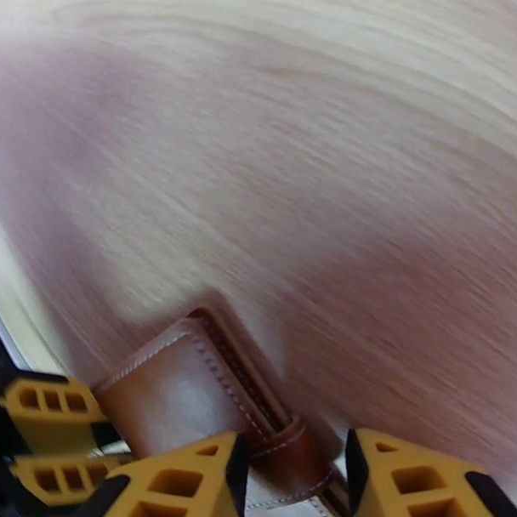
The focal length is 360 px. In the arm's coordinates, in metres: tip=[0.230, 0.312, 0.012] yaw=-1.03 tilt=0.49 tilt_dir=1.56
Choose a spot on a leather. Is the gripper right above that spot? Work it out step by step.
Leather: at (191, 386)
Going straight down, the gripper lands at: (305, 443)
Gap right in the image: about -0.034 m
Gap up in the image: about 0.012 m
Image right, in the arm's axes = (cos(yaw), sin(yaw)) = (cos(-1.03), sin(-1.03)) = (0.515, -0.857)
Image up, in the arm's axes = (-sin(yaw), cos(yaw)) = (0.857, 0.515)
Move = gap right * image right + gap up * image up = -0.034 * (0.515, -0.857) + 0.012 * (0.857, 0.515) = (-0.007, 0.035) m
Target = tip + move = (0.230, 0.312) + (-0.007, 0.035) = (0.223, 0.347) m
Length of the move = sqrt((-0.007)^2 + 0.035^2) = 0.036 m
Lined up (within 0.02 m)? 0.036 >= 0.02, so no
